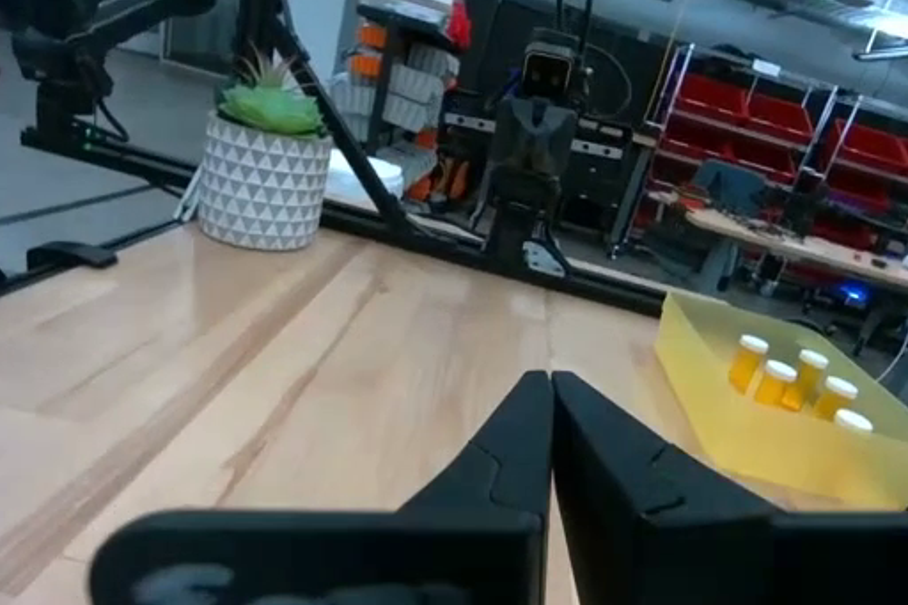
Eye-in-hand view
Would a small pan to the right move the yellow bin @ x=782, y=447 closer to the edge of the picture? no
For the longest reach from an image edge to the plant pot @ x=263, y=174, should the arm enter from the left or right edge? right
